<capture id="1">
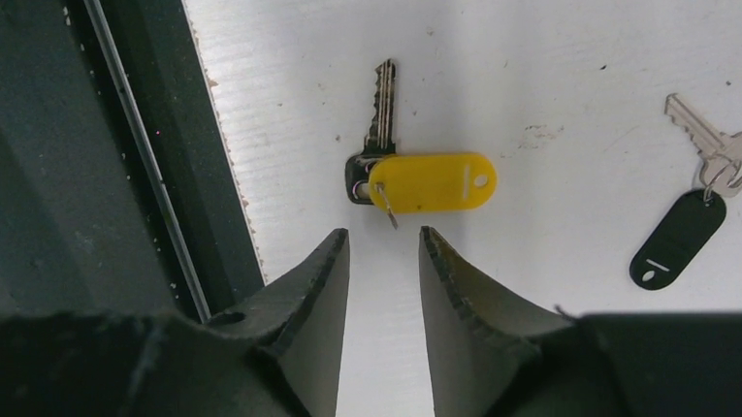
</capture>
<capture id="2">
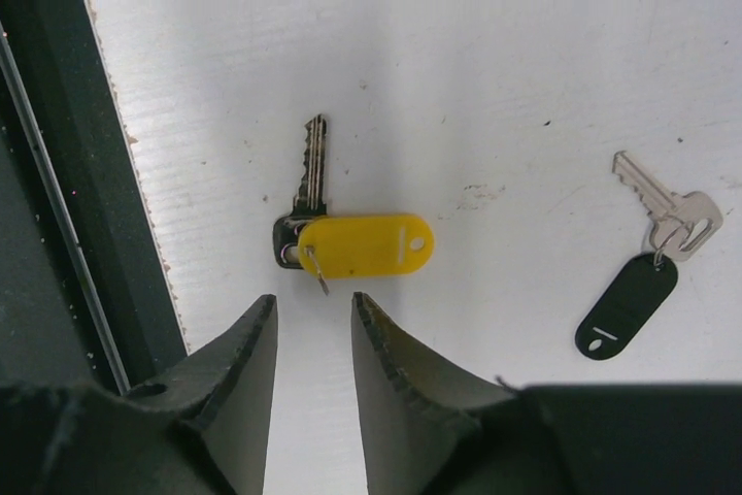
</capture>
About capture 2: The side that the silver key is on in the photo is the right.
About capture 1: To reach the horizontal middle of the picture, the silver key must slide left.
